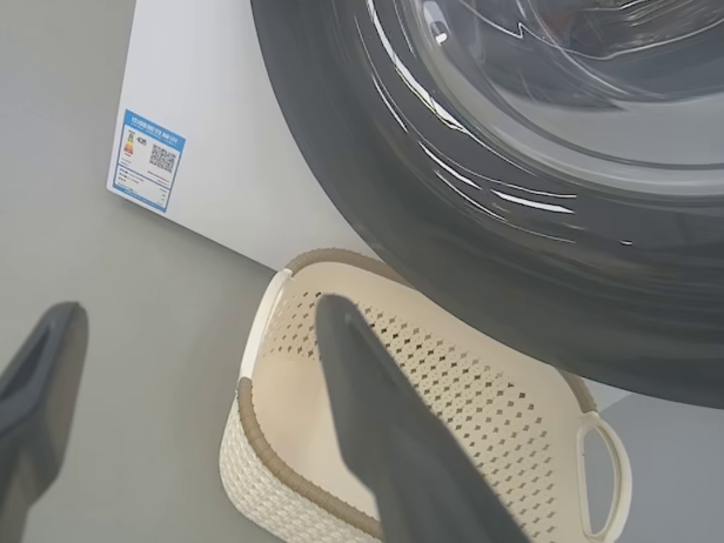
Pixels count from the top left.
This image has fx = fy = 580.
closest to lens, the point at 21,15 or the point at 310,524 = point at 310,524
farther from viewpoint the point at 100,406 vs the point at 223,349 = point at 223,349
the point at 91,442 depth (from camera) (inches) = 16.9
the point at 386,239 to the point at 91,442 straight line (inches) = 10.9
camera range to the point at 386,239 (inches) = 15.8
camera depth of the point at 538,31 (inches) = 16.1
